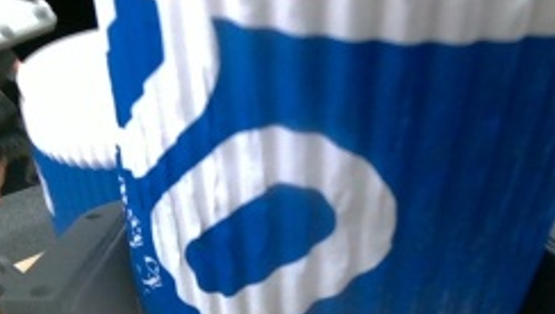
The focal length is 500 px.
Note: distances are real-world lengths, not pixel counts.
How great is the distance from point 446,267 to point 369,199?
0.01m

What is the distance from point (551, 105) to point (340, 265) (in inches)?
1.06

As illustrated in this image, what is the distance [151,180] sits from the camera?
0.192 ft

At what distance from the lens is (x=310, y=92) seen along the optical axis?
46 mm

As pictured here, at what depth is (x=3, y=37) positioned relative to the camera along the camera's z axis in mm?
211

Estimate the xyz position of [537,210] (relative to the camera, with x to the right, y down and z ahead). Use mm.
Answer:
(31, 6, 59)

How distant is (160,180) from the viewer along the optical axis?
0.06 m

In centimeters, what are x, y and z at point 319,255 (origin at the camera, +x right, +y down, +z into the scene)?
(0.5, 1.1, 5.4)

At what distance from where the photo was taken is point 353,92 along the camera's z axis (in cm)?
4.5

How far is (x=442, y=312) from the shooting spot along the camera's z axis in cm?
6.0

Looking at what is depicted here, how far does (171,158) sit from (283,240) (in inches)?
0.60

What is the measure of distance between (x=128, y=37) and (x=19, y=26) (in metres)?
0.20

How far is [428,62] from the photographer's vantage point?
0.04m

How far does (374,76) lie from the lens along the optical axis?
45 millimetres

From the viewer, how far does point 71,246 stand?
0.253ft

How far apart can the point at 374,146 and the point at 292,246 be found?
0.047 ft

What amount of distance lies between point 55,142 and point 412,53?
0.485 ft

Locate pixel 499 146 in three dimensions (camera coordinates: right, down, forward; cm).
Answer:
(2.2, -0.1, 5.0)
